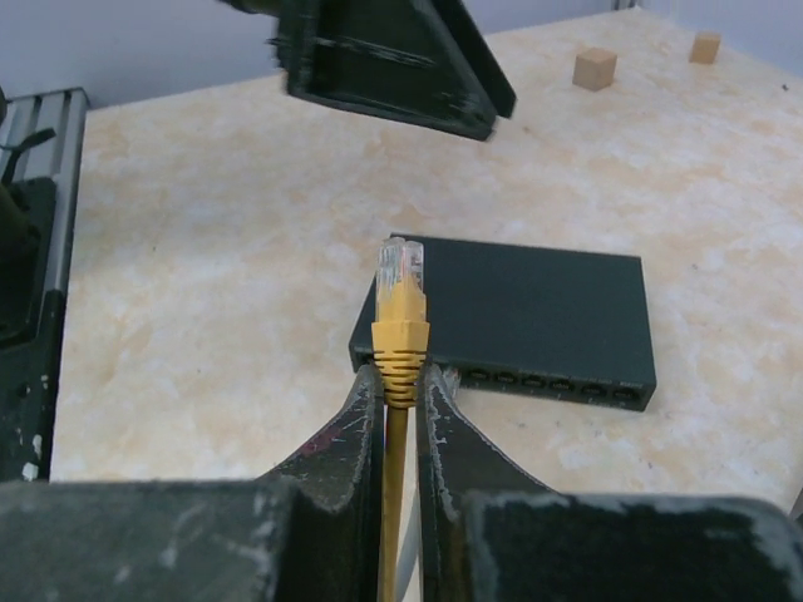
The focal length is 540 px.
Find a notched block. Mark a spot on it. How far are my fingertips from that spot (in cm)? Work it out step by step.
Where the fingertips would meet: pixel (407, 379), depth ≈ 14.9 cm
Notched block: pixel (596, 62), depth ≈ 53.8 cm
Forward = object depth - fingertip depth = 53.8 - 14.9 = 38.9 cm
Right of the fingertips ≈ 17.8 cm
Down from the fingertips ≈ -26.3 cm
Distance = sqrt(forward^2 + right^2 + down^2) = sqrt(38.9^2 + 17.8^2 + (-26.3)^2) = 50.2 cm
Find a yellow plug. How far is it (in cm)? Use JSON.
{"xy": [400, 326], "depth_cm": 13.6}
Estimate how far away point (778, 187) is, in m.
0.421
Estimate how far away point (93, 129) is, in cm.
53.6
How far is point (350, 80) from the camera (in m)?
0.221
